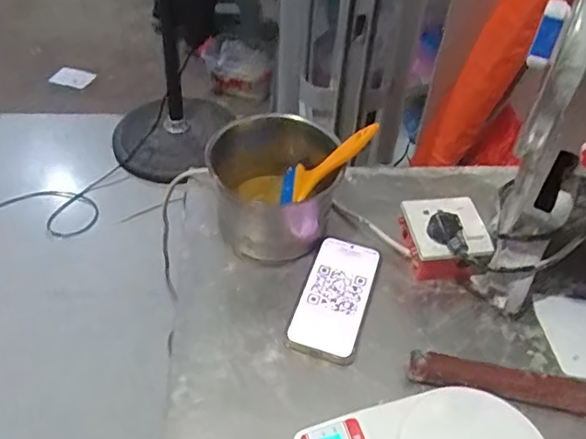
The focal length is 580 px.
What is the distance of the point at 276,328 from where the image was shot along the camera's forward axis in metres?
0.62

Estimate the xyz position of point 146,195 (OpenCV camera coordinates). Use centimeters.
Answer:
(-45.0, -7.2, 180.0)

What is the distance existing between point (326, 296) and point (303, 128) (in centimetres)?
20.4

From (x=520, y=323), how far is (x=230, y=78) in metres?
1.79

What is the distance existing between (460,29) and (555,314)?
2.273 feet

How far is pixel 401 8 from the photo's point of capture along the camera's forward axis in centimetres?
89.0

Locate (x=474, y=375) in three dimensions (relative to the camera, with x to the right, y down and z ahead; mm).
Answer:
(179, 155, 578)

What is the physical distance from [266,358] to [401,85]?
609 millimetres

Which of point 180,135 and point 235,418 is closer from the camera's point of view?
point 235,418

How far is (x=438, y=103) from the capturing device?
1.27 meters

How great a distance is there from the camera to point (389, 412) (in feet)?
1.77

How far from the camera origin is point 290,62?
103.2cm

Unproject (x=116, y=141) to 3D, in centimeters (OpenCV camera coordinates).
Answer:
(-59.1, -26.1, 195.5)

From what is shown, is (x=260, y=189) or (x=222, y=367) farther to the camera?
(x=260, y=189)

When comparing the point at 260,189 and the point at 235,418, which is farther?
the point at 260,189

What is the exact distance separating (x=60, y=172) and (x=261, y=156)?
1360 mm

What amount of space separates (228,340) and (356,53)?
49.7cm

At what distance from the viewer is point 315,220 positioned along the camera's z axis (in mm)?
667

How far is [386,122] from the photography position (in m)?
1.08

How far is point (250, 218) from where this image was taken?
26.04 inches

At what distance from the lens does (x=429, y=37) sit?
4.451 ft

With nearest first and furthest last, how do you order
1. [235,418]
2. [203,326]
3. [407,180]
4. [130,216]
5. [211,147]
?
[235,418], [203,326], [211,147], [407,180], [130,216]

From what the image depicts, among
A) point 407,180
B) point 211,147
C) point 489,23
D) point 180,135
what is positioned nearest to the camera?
point 211,147
